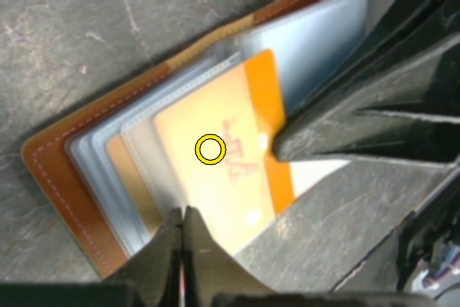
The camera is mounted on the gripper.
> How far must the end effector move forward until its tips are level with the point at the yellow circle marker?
20 mm.
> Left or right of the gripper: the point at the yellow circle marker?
Right.
